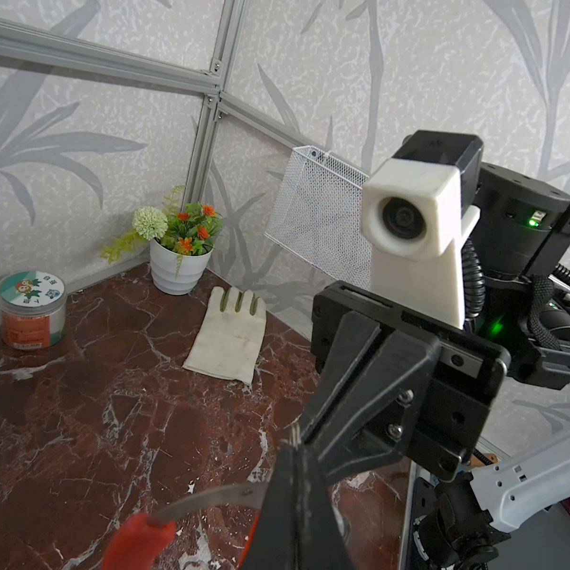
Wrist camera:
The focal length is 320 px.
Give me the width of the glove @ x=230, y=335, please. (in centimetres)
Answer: The span of the glove @ x=230, y=335 from edge to edge is 12.9 centimetres.
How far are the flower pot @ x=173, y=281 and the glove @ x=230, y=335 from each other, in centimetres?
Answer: The straight-line distance between the flower pot @ x=173, y=281 and the glove @ x=230, y=335 is 16.2 centimetres.
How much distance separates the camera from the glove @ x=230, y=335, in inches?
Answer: From where the picture was taken, the glove @ x=230, y=335 is about 26.7 inches away.
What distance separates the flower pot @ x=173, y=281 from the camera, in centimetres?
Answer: In camera coordinates, the flower pot @ x=173, y=281 has a depth of 68.0 centimetres.
